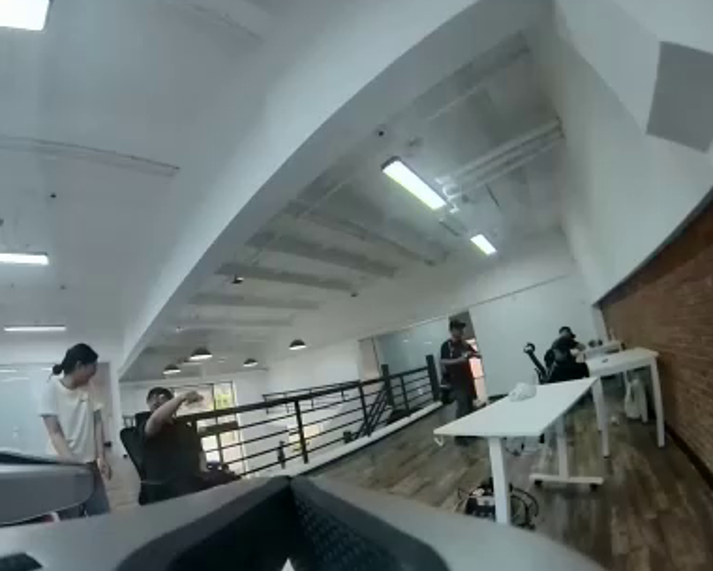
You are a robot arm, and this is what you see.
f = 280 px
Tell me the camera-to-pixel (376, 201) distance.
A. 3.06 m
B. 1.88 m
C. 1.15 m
A
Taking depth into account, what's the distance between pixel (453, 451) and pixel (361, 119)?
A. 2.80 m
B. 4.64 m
A
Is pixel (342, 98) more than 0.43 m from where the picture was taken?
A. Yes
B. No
A
